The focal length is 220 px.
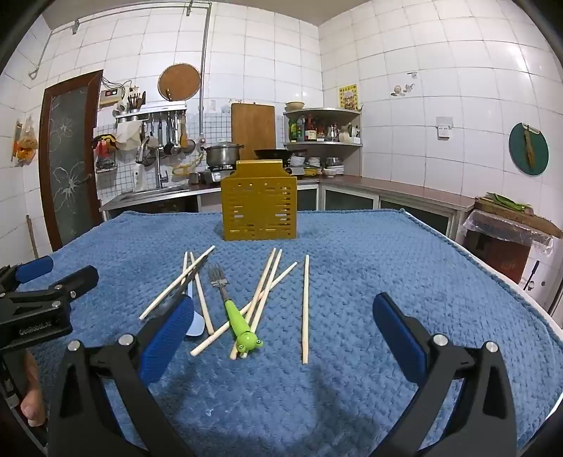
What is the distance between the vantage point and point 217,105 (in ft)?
5.23

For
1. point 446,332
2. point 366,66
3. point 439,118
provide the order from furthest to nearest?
1. point 366,66
2. point 439,118
3. point 446,332

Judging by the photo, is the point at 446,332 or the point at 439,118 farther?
the point at 439,118

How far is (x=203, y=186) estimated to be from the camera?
4.430 ft

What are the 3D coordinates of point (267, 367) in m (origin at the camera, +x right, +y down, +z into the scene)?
(-0.013, 0.122, 0.166)

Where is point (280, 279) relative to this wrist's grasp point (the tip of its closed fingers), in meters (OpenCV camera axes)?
(-0.003, 0.034, 0.179)

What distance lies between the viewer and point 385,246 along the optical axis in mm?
414

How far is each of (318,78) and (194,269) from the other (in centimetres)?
255.4

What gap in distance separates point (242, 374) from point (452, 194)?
161.4cm

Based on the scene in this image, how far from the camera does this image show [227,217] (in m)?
0.43

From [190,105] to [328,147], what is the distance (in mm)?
1385

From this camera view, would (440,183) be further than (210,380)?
Yes

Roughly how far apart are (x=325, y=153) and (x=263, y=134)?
2.240ft

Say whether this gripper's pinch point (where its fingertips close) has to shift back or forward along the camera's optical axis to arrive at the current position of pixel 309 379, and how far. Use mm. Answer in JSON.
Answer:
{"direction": "forward", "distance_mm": 24}

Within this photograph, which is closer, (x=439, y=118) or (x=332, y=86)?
(x=439, y=118)

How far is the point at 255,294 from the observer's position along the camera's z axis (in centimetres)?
26.1

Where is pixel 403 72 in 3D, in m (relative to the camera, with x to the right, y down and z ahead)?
(1.017, -1.330, 1.236)

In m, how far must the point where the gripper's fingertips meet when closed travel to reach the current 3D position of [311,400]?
0.10

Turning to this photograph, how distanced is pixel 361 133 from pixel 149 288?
2.09m

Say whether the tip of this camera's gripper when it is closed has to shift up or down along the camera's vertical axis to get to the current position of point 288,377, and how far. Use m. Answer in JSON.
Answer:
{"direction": "down", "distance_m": 0.089}

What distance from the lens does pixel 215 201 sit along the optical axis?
51.52 inches

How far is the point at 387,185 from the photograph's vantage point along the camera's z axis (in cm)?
137.8

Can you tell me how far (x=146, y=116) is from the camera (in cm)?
125.2

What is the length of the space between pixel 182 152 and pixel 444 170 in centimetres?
202.2

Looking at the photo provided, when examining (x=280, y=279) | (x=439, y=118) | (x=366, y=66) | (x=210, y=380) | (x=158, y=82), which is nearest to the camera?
(x=210, y=380)

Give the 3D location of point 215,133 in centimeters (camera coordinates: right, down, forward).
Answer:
(-56.7, -83.3, 166.5)

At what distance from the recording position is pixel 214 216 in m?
0.63
